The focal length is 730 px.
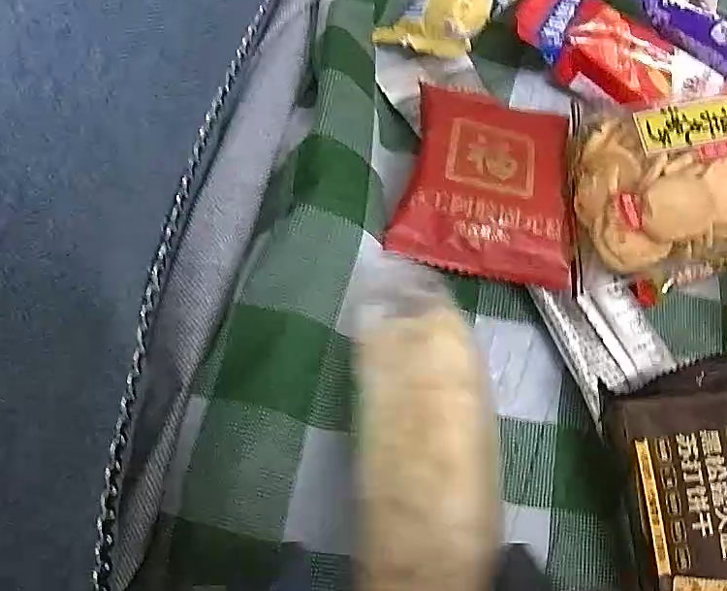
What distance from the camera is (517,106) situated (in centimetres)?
27.1

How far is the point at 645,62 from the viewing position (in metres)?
0.269

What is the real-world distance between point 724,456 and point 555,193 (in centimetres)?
9.8

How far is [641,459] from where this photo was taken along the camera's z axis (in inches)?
7.40

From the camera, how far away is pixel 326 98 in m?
0.230

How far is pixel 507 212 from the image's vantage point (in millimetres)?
221

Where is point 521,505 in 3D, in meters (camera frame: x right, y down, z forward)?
(0.046, 0.061, 0.202)

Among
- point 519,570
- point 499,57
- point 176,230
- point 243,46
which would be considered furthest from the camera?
point 499,57

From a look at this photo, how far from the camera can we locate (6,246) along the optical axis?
115 mm

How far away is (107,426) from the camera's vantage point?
0.528 ft

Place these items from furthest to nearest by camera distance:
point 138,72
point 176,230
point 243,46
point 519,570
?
point 243,46
point 176,230
point 138,72
point 519,570

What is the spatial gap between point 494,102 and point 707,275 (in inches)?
3.89

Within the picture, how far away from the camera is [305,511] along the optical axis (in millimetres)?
174

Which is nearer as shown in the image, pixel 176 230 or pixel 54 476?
pixel 54 476

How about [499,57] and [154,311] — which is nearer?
[154,311]

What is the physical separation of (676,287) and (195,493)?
17.7cm

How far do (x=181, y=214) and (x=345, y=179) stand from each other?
0.163 feet

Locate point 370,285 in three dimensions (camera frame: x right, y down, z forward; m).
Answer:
(0.002, -0.003, 0.204)

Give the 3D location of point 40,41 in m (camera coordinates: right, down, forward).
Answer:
(-0.058, -0.047, 0.115)

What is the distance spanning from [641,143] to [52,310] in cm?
17.9

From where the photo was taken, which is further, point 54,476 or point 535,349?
point 535,349

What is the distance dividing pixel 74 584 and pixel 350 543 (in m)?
0.068

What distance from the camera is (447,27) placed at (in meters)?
0.268
